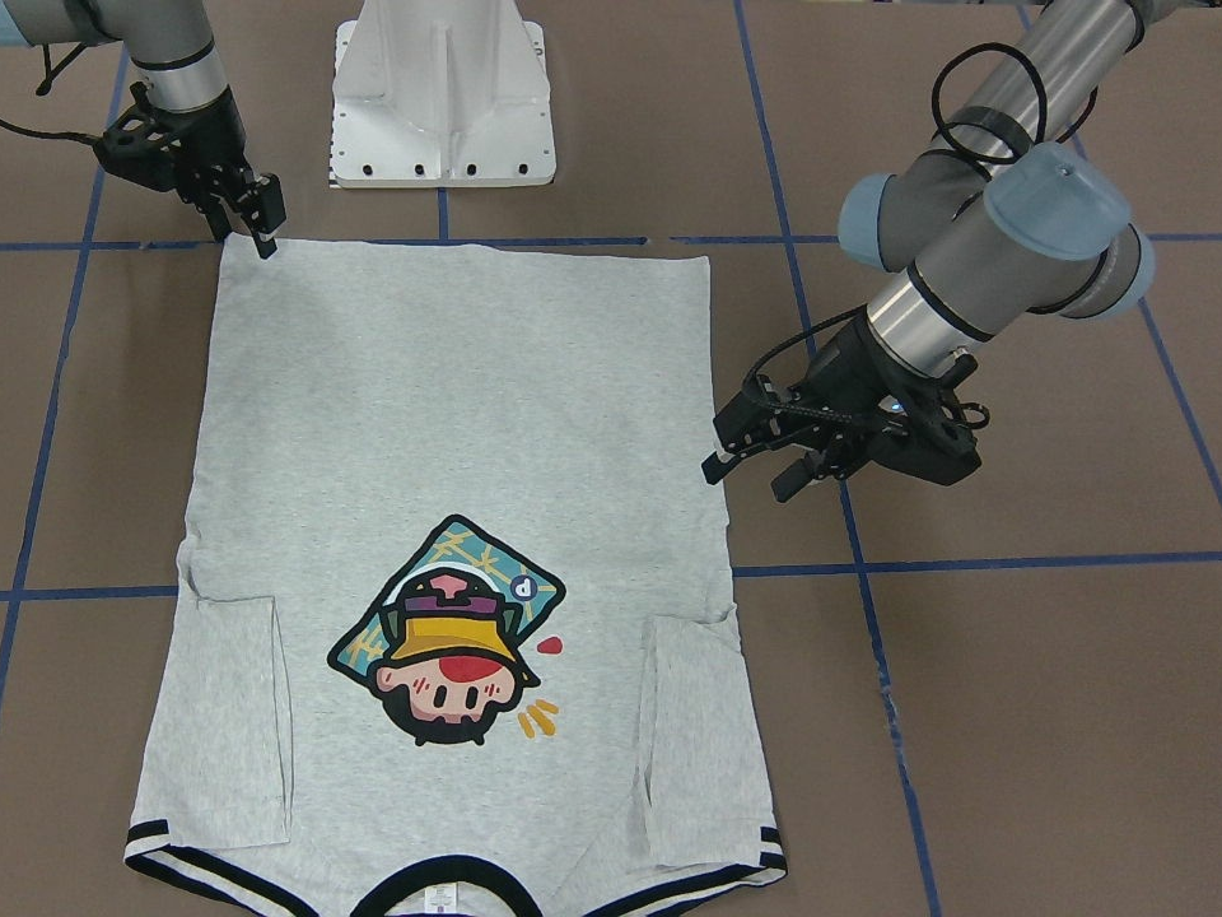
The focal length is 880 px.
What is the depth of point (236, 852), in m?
0.727
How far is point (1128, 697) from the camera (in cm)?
81.5
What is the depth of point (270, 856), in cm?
72.5
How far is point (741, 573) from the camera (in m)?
0.848
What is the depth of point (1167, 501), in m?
0.903
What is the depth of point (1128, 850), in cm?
75.6
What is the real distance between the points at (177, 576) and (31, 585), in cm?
13.5
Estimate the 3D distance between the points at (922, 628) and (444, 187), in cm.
69.5
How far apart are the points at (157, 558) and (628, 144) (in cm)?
71.8
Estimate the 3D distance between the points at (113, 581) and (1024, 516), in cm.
89.2
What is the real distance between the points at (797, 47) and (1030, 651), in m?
0.804
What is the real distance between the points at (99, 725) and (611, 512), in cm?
50.3
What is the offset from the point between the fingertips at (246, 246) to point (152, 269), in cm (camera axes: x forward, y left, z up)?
0.0, 10.4, -2.5
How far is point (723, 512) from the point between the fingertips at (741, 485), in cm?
12.8
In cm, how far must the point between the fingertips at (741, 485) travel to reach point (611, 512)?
15.8
